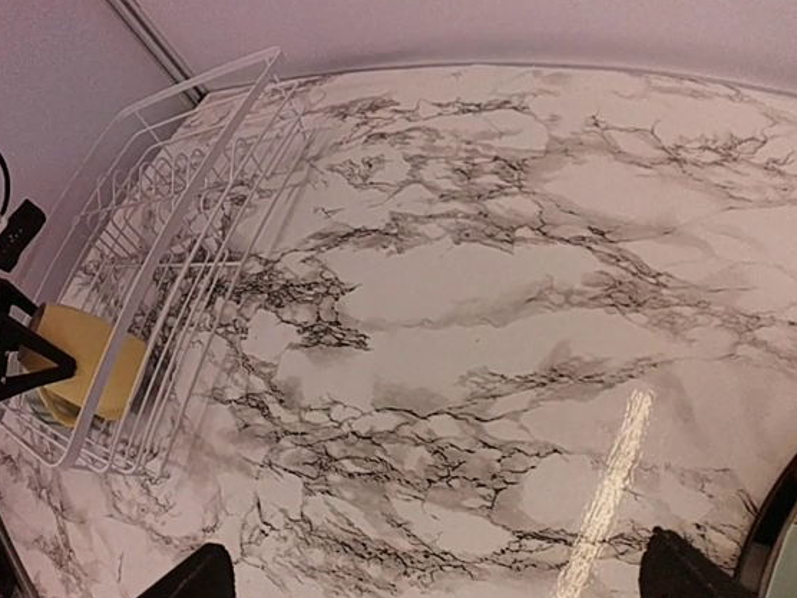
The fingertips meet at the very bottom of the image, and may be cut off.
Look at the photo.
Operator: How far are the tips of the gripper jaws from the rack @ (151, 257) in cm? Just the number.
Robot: 31
